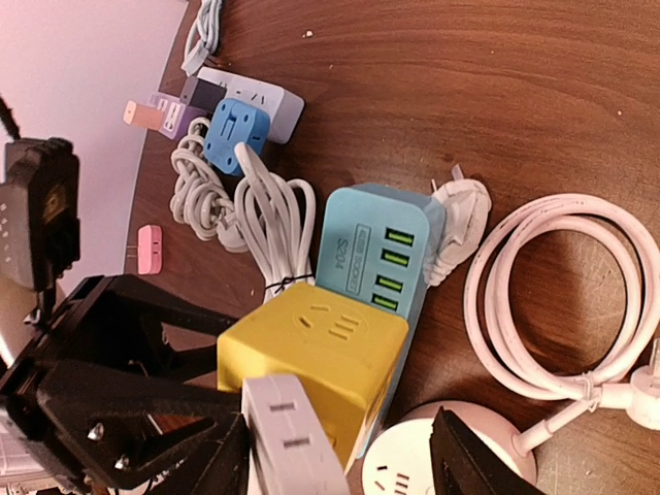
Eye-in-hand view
Scanning the picture left to right like English text, which would you reach first, the white plug near (464,196) or the blue cube socket near (237,123)? The blue cube socket
If the white plug near (464,196) and the blue cube socket near (237,123) were slid sideways until both sat on one line of sight from the camera, which would block the view of the other, the white plug near (464,196) or the blue cube socket near (237,123)? The white plug
Relative to the white plug near (464,196), is the camera's pointing error a rightward one? No
On the horizontal interval spanning the centers of the teal power strip near (382,236) and the blue cube socket near (237,123), which end, right or left, is the blue cube socket near (237,123) at? Left
If you crop this photo from the bottom edge upward, is the yellow cube socket near (315,334) the last of the two to be cut away, compared with the blue cube socket near (237,123)? No
